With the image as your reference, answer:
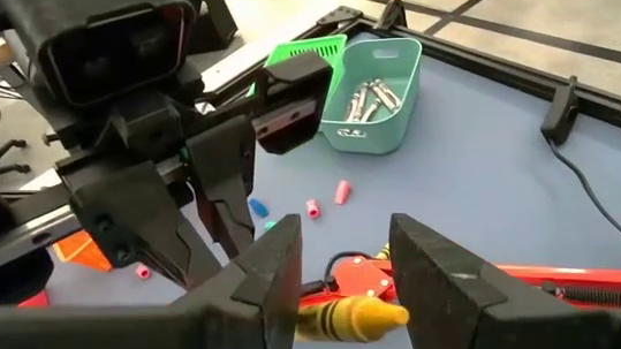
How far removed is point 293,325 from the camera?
87 mm

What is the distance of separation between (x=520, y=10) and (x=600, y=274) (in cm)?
210.4

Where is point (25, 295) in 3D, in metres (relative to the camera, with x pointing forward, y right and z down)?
(0.151, -0.115, 0.049)

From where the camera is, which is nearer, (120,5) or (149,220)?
(120,5)

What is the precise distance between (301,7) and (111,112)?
9.362 ft

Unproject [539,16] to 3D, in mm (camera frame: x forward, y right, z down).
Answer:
(1816, 1135, -781)

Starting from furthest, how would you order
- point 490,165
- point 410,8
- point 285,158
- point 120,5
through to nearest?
1. point 410,8
2. point 285,158
3. point 490,165
4. point 120,5

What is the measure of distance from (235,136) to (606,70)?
1.83 m

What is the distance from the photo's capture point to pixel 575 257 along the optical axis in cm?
29.3

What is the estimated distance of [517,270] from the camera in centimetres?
26.1

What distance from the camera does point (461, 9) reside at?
2.08m

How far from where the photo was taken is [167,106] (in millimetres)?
142

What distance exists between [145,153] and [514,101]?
40.5 cm

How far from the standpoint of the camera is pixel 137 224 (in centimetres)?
13.3

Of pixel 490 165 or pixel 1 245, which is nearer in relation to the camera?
pixel 1 245

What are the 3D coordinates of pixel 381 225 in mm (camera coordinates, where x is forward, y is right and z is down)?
(369, 70, 50)

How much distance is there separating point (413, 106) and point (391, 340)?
266mm

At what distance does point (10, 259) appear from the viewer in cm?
13.6

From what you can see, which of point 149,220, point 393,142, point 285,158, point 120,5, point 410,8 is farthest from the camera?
point 410,8

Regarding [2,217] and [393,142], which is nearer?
[2,217]

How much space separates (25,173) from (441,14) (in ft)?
8.80

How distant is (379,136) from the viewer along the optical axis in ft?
1.32

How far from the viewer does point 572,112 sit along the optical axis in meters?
0.36
